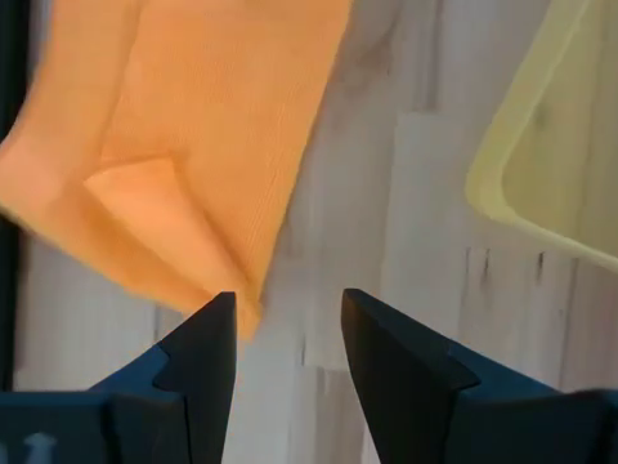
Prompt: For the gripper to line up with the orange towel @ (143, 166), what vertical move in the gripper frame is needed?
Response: Moving 0.012m up aligns it.

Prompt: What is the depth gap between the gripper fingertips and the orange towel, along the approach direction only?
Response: Around 0.138m forward.

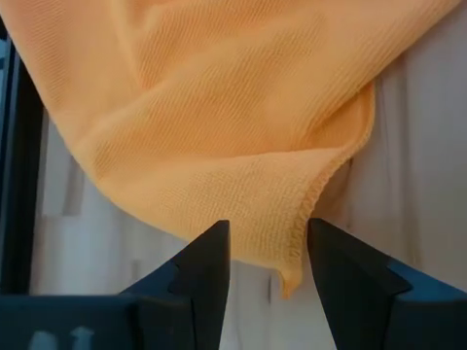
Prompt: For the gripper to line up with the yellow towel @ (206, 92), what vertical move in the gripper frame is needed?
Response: Moving 0.041m up aligns it.

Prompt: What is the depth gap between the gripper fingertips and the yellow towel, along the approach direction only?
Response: Around 0.069m forward.

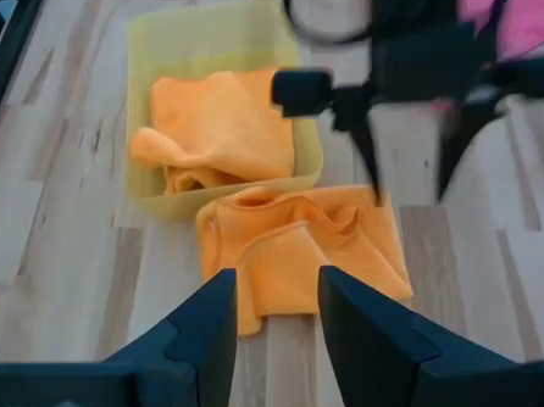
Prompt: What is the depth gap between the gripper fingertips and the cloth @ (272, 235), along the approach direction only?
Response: Around 0.215m forward.

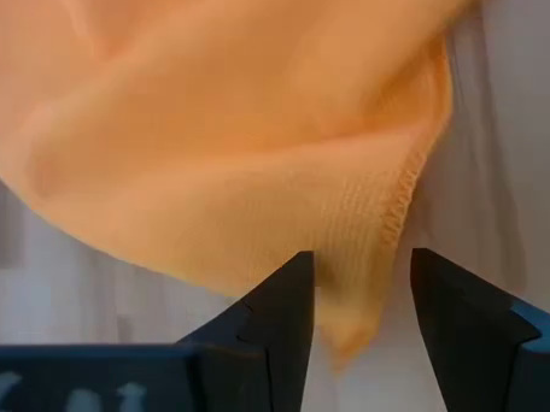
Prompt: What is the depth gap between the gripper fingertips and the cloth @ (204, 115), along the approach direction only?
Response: Around 0.045m forward.

